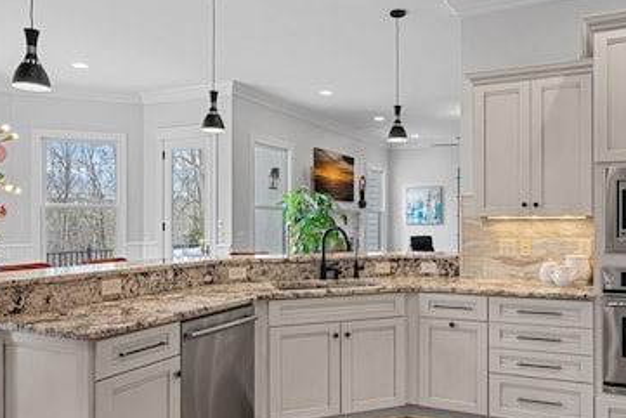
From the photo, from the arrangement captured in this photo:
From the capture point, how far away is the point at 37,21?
4.59 metres

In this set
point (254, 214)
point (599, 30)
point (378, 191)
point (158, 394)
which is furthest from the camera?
point (378, 191)

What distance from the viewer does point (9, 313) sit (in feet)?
8.19

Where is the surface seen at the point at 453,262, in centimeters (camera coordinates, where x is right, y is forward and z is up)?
(105, 388, -40)

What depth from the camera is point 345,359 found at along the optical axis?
132 inches

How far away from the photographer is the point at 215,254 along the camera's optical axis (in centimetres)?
657

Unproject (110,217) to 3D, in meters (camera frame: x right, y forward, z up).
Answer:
(-2.55, 7.12, -0.11)

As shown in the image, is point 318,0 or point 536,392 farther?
point 318,0

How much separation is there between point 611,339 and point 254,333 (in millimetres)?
2049

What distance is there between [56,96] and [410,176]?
21.7 feet

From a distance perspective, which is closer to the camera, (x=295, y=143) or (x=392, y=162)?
(x=295, y=143)

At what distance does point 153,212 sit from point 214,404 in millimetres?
4630

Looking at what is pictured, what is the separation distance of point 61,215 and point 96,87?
1.62 metres

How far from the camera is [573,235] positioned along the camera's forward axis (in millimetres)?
3497

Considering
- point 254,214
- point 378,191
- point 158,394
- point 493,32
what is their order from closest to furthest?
point 158,394, point 493,32, point 254,214, point 378,191

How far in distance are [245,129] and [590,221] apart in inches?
171

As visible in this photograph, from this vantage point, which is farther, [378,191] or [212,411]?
[378,191]

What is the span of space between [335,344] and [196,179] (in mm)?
4011

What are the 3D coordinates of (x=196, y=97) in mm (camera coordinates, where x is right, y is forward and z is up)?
(-1400, 6785, 1364)

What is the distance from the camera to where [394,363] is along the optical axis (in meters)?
3.44

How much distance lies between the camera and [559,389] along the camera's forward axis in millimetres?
3030

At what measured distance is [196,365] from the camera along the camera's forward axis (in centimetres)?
271

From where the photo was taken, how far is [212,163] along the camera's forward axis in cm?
661
